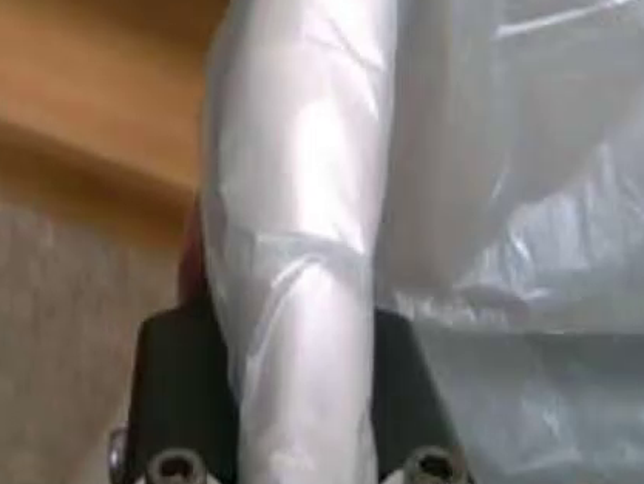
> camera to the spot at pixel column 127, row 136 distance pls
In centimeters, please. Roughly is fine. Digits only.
44
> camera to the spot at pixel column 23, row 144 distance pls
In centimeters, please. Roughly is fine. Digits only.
41
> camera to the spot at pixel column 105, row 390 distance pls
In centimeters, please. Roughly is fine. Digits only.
43
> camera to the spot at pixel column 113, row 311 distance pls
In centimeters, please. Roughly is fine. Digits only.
45
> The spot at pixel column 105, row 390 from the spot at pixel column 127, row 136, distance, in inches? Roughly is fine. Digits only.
4
